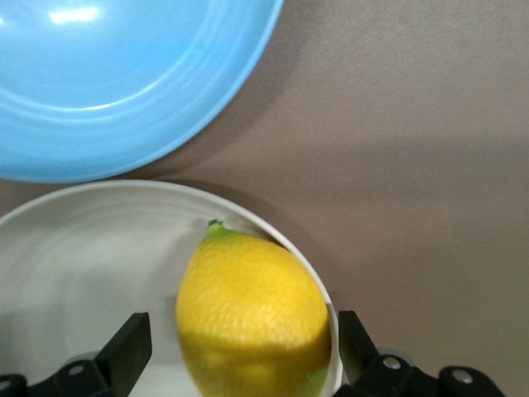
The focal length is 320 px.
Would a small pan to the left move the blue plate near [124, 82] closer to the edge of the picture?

No.

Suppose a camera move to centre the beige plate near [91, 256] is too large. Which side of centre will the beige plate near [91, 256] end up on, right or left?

Right.

